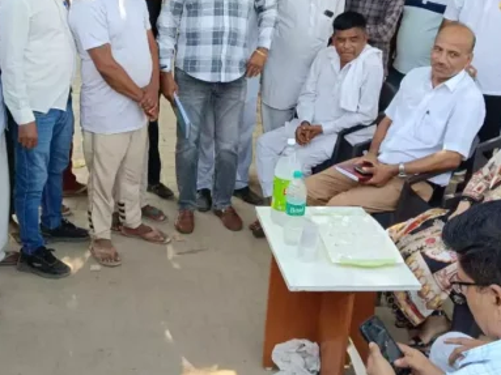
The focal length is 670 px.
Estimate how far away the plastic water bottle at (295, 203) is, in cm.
303.7
